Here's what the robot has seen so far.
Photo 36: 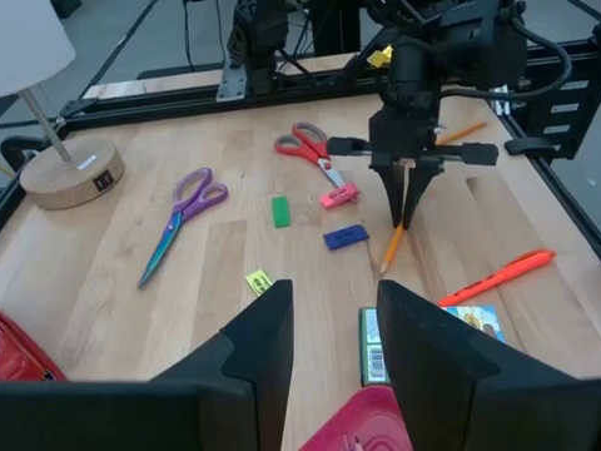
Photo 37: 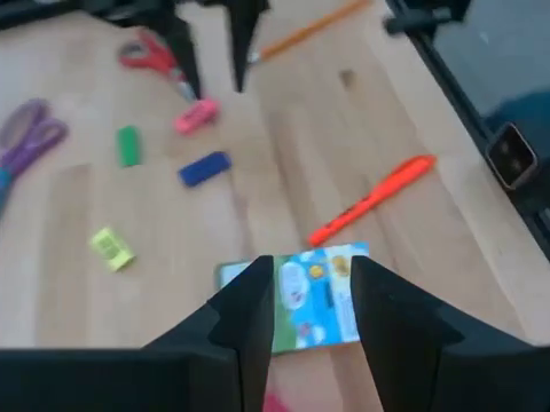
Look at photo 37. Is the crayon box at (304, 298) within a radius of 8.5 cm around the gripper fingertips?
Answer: No
